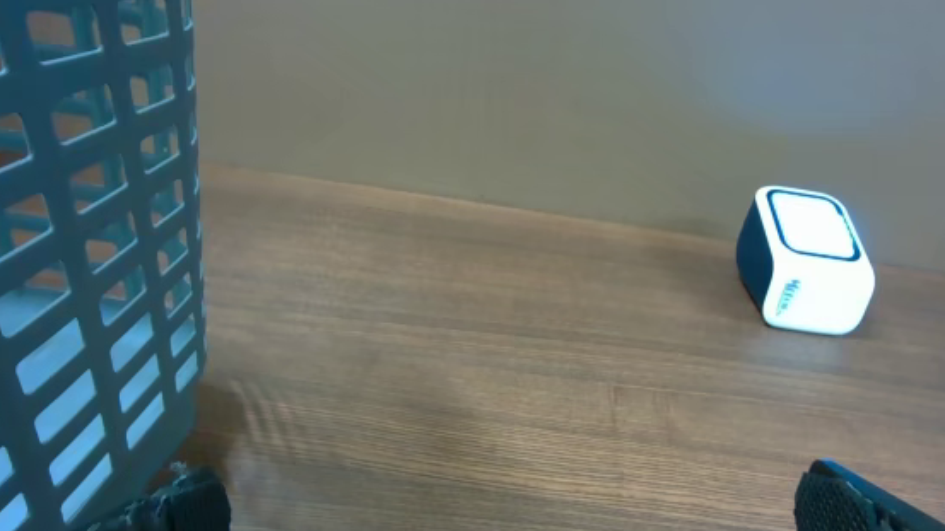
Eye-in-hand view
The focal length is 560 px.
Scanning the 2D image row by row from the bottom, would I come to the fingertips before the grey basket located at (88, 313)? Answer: Yes
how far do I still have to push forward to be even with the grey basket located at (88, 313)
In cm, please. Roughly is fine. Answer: About 10 centimetres
